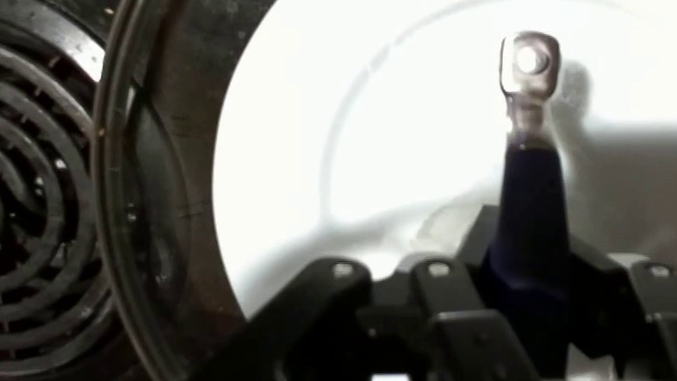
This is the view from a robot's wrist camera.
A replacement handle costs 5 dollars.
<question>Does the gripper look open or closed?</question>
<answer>Closed around the blue object</answer>
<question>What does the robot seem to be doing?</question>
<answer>It seems to be handling a dark blue object with a metal end on a stovetop.</answer>
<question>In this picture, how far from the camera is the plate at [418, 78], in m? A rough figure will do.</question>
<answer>0.22</answer>
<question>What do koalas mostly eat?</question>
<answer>Koalas mostly eat eucalyptus leaves.</answer>
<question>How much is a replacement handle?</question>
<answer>5 dollars</answer>
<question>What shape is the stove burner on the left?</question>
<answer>It is a round, flat spiral coil.</answer>
